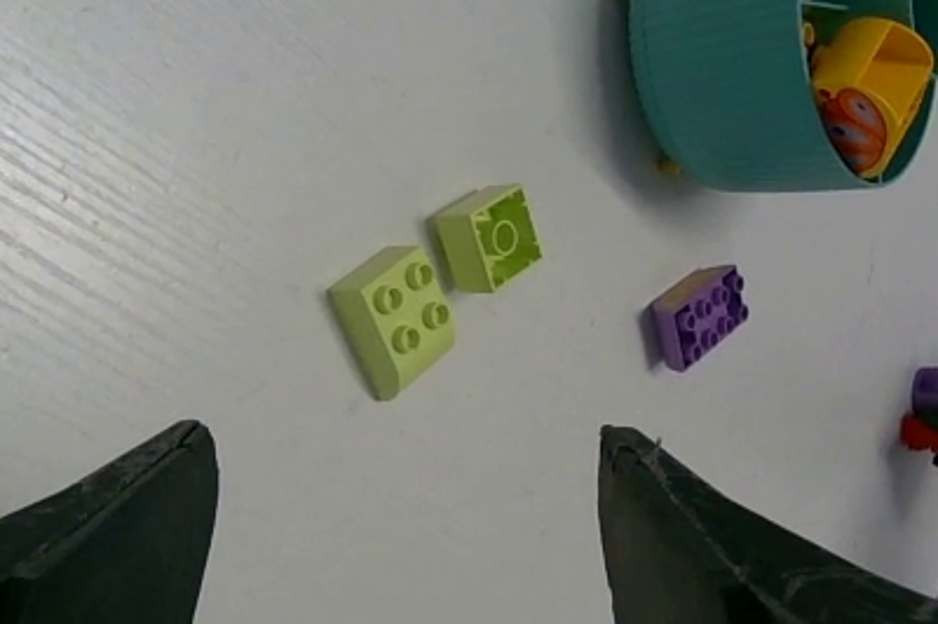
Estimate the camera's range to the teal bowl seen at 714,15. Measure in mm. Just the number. 368
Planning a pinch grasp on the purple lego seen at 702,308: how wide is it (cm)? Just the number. 3.5
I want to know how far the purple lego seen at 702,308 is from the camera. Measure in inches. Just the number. 17.5
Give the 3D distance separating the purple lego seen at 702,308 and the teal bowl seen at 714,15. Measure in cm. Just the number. 14.0
